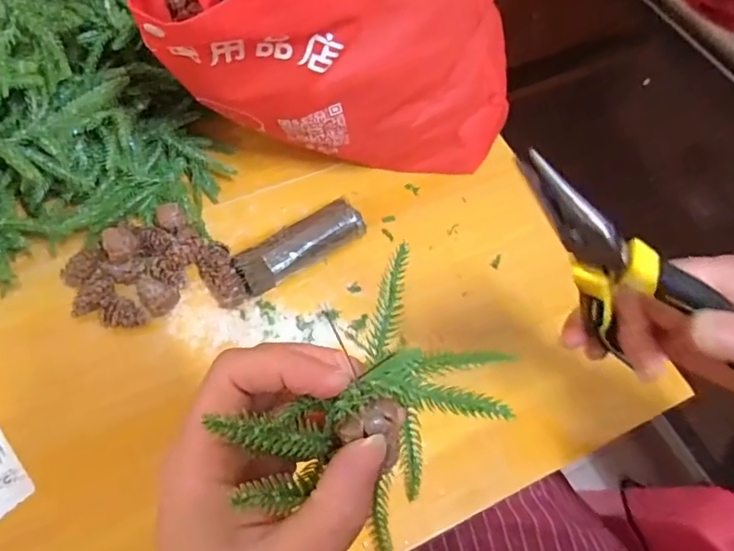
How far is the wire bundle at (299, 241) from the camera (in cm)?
41.8
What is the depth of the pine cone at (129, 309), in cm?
39.4
